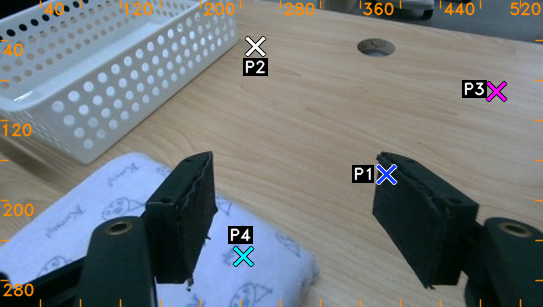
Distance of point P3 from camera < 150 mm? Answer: No
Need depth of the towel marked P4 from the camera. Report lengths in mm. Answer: 176
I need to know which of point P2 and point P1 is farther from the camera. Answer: point P2
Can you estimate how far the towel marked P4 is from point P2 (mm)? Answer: 315
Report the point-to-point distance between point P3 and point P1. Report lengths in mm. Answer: 303
